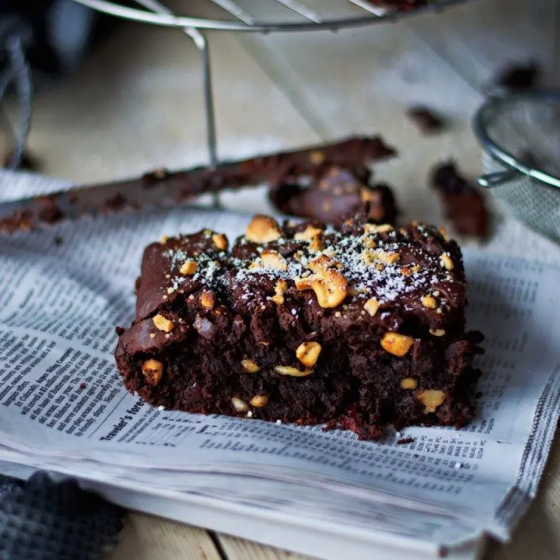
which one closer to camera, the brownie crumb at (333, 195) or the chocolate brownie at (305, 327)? the chocolate brownie
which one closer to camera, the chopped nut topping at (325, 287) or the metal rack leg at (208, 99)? the chopped nut topping
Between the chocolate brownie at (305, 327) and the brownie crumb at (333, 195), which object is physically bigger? the chocolate brownie
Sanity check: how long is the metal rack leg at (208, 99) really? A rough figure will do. approx. 6 centimeters
